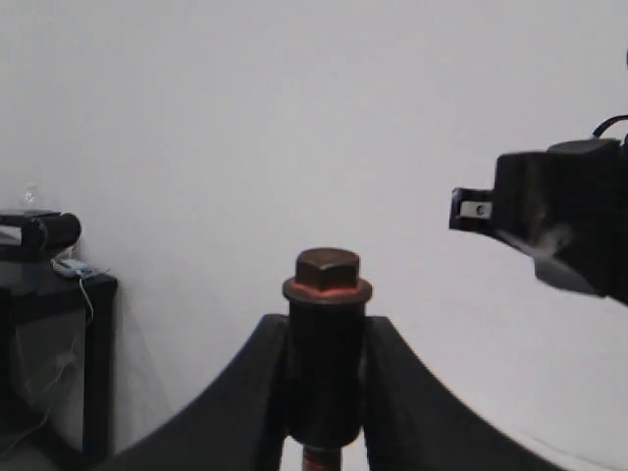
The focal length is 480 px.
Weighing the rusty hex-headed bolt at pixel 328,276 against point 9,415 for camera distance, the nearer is the rusty hex-headed bolt at pixel 328,276.
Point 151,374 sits 122 centimetres from the camera.
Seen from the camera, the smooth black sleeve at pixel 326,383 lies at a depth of 10 centimetres.
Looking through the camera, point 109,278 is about 125 centimetres away.
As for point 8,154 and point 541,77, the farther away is point 8,154.
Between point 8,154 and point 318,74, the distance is 113 centimetres.
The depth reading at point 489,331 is 71 centimetres.
